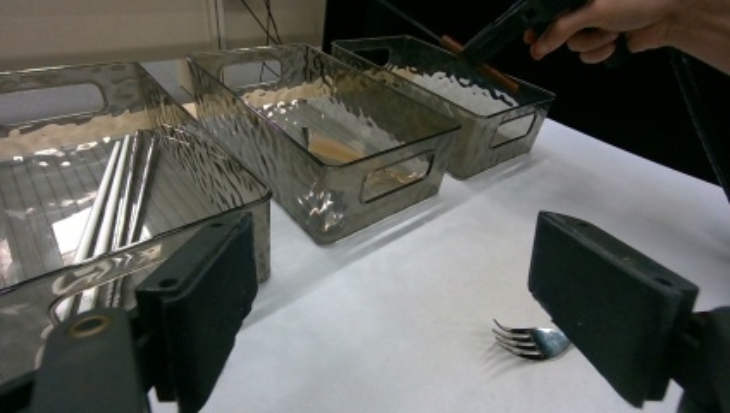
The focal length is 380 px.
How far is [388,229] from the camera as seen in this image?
332mm

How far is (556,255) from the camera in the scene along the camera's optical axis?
0.281ft

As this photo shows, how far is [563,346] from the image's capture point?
0.256 metres

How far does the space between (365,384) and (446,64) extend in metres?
0.472

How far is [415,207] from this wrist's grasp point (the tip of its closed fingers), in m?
0.252

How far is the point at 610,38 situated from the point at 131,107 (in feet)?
1.527

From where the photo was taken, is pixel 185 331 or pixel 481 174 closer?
pixel 185 331

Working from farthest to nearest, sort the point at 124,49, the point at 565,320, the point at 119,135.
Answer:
the point at 124,49, the point at 119,135, the point at 565,320

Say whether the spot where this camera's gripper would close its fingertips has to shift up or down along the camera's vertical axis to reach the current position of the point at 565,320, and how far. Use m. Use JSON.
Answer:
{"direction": "down", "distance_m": 0.018}

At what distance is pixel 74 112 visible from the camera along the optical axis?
0.383 m

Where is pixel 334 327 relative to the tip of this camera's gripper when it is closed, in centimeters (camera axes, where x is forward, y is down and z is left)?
(13.4, 7.3, 2.9)

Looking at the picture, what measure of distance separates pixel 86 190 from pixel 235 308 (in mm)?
315

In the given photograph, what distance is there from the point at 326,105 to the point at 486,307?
0.331 metres

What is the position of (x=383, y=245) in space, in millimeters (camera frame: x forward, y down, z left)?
(315, 32, -15)

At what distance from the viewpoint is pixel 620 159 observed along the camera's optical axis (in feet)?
1.670

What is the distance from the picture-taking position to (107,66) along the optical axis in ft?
1.139

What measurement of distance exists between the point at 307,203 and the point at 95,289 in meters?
0.150

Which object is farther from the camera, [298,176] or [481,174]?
[481,174]

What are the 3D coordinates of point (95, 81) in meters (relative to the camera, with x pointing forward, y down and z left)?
(0.349, -0.118, 0.254)

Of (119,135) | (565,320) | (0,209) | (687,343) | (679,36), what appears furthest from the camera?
(119,135)

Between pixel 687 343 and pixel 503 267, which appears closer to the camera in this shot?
pixel 687 343

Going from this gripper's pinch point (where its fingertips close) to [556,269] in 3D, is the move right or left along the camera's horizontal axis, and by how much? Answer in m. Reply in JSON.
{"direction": "right", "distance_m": 0.035}

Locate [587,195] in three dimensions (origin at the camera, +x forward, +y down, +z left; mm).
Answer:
(422, -13, -253)

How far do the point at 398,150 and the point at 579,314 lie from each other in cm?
22.5

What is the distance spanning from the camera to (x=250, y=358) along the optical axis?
22.3 cm

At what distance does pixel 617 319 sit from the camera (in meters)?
0.070

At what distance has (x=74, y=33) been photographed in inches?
35.40
